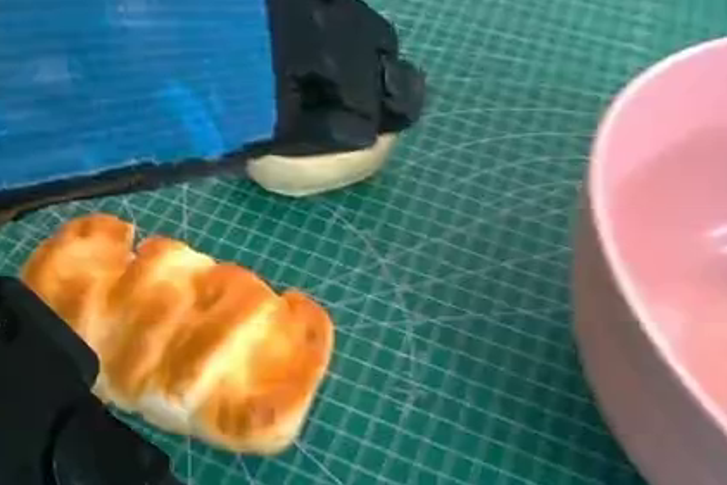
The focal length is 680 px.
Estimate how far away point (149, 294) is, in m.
0.23
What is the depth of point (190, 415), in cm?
22.0
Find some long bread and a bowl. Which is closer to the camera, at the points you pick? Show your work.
Long bread: at (183, 349), depth: about 22.0 cm
Bowl: at (712, 297), depth: about 26.4 cm
Compare the depths: 22.0 < 26.4
Answer: long bread
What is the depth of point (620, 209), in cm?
24.2
